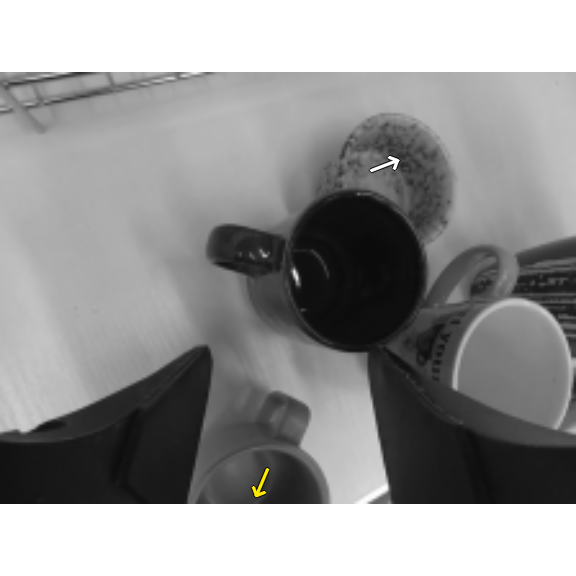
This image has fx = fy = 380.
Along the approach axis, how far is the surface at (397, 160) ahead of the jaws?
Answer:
0.14m
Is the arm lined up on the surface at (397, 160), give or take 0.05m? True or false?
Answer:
false
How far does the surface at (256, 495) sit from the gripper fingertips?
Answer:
0.10m
